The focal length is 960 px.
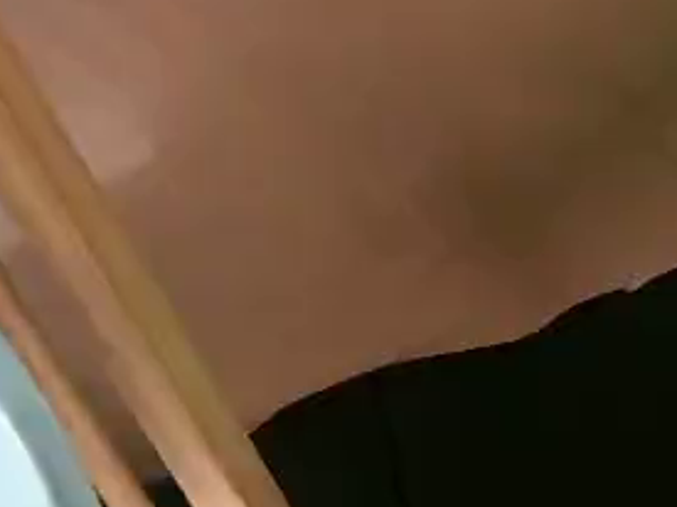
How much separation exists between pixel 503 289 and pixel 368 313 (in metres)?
0.088

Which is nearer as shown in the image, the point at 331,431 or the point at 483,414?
the point at 483,414

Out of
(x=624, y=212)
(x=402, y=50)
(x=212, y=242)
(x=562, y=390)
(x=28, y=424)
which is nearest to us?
(x=28, y=424)

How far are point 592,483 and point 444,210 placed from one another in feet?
0.773

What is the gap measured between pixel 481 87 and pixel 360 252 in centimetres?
13.2

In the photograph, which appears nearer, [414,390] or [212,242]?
[212,242]

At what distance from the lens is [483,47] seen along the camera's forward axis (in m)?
0.451

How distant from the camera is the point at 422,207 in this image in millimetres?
542

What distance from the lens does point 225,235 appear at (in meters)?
0.520

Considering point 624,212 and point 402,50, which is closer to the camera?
point 402,50

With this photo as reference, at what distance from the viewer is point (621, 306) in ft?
2.228

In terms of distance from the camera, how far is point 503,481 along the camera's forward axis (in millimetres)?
684

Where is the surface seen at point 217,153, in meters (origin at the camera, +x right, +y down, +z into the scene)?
(-0.059, -0.047, 0.463)

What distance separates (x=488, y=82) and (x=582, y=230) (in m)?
0.164

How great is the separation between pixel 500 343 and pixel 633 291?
0.309 ft

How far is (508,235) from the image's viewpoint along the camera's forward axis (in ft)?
1.925

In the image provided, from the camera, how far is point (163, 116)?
434 millimetres

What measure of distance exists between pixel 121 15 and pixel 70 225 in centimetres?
24.1

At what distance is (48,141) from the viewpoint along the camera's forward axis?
0.548ft

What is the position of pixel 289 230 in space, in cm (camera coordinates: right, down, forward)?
(-2.8, -1.2, 53.0)

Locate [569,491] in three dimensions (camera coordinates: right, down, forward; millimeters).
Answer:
(155, 162, 662)

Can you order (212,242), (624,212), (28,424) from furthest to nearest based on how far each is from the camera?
(624,212)
(212,242)
(28,424)

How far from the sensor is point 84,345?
172mm
